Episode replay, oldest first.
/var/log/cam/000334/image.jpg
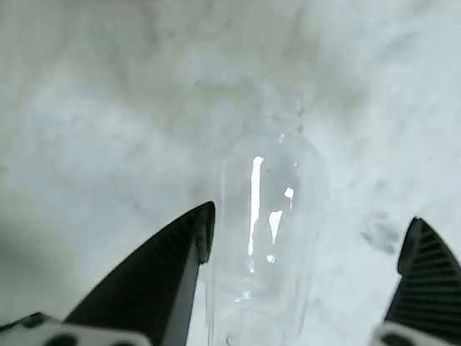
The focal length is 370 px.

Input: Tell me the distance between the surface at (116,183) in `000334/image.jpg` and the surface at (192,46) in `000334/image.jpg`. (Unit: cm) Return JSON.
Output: {"result_cm": 6.7}
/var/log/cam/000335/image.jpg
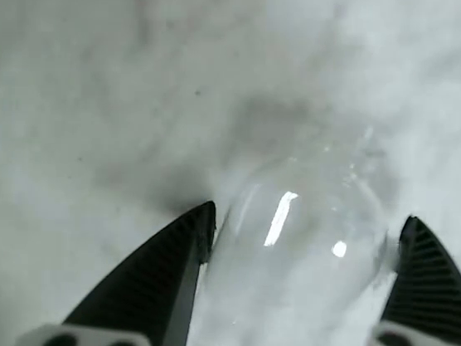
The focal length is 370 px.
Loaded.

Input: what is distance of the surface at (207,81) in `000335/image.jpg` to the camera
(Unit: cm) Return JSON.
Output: {"result_cm": 12.9}
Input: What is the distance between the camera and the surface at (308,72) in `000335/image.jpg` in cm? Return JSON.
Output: {"result_cm": 12.8}
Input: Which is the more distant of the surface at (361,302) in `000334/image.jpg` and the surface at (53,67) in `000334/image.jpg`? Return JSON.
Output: {"result": "surface at (361,302) in `000334/image.jpg`"}
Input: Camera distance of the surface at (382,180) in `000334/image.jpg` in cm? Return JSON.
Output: {"result_cm": 16.1}
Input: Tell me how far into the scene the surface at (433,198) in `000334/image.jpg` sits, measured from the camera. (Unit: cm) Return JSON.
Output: {"result_cm": 16.2}
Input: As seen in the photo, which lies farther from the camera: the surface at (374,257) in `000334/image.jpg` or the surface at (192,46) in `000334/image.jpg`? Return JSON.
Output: {"result": "surface at (374,257) in `000334/image.jpg`"}
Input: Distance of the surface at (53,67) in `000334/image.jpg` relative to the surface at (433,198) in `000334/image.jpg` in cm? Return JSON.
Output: {"result_cm": 16.6}
